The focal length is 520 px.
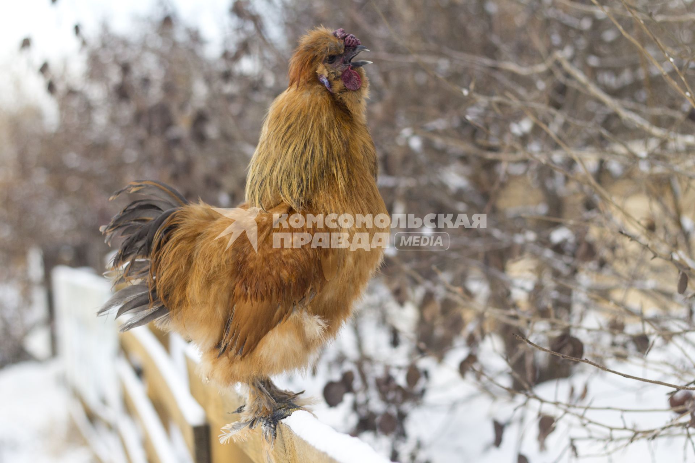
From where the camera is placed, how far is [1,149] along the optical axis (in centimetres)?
1234

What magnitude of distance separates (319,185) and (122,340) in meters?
3.88

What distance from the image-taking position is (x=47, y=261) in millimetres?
9578

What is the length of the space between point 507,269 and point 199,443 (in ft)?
9.43

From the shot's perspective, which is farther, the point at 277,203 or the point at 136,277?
the point at 136,277

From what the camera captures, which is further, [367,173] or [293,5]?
[293,5]

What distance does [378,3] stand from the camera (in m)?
5.58

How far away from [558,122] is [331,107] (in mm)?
2490

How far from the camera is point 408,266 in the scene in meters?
3.37

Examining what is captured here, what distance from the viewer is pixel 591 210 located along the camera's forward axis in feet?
11.9

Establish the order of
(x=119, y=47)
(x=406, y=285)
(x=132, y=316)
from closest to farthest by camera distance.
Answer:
(x=132, y=316) < (x=406, y=285) < (x=119, y=47)

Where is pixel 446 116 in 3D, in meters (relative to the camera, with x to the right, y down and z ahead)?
(0.68, -0.79, 3.57)

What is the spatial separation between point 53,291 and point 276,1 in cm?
720

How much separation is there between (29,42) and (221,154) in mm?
2814

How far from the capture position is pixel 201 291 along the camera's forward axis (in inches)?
83.0

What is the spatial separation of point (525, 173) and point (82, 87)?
606 cm

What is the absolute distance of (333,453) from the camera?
1.34m

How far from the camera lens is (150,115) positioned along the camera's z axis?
14.9 feet

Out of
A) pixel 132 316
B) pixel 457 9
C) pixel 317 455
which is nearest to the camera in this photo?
pixel 317 455

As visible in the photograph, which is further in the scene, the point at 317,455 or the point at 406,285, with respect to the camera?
the point at 406,285

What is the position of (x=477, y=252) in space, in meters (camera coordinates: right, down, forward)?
(1.05, 0.17, 4.20)

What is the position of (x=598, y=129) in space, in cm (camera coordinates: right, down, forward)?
(119, -48, 246)

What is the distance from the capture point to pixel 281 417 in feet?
6.64
